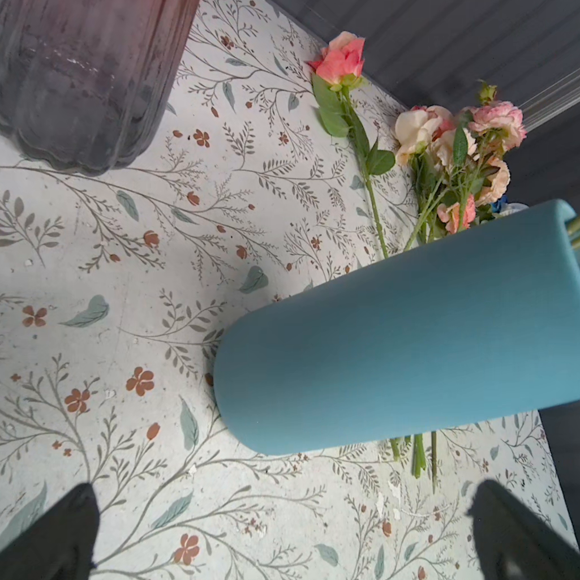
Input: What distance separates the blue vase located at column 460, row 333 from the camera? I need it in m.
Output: 0.144
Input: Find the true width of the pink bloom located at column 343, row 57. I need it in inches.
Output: 2.5
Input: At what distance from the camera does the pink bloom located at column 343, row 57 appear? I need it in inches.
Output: 18.2
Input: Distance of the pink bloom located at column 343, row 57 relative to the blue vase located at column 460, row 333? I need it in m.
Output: 0.422
